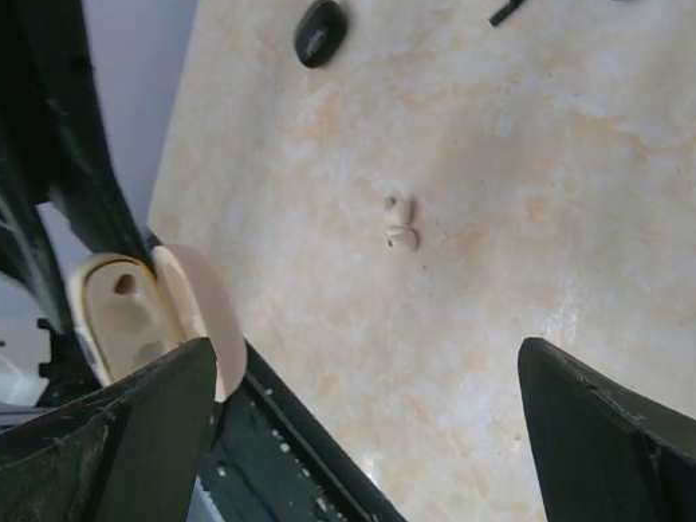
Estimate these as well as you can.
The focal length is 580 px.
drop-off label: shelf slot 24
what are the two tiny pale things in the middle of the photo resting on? they're resting on a beige, marble-patterned surface.
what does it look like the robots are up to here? it looks like an open cream case is being handled, maybe so the small earbud-like pieces on the table can go into it.
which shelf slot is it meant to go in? shelf slot 24
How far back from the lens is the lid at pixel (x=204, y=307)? around 17.4cm
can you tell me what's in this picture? a wrist-camera view shows dark gripper fingers over a beige marbled table with two small pale earbud-like pieces, a black rounded object near the top, and an open cream case by a black arm at the left.
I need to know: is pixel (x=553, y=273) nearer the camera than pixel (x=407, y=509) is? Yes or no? yes
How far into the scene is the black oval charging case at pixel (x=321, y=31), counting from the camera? around 46.1cm
